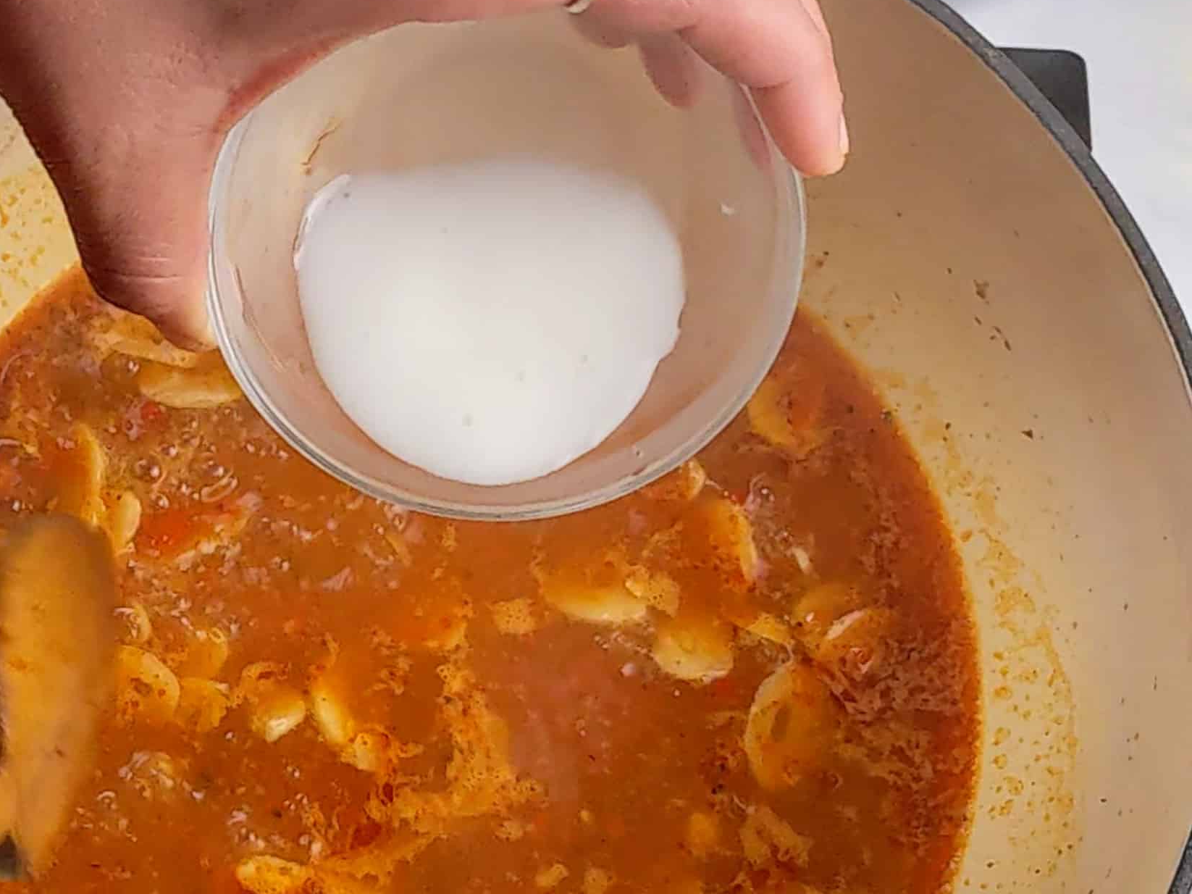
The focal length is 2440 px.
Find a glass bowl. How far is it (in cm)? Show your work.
Location: (511, 119)
Edges: (209, 221), (801, 235)
Size in pixels = √((801 − 209)² + (235 − 221)²) = 592 px
True size ≈ 9.5 cm
Distance = focal length × true size ÷ size in pixels = 2440 × 9.5 ÷ 592 = 39.2 cm
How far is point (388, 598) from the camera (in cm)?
42.3
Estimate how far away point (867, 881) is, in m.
0.424
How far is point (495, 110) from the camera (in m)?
0.384
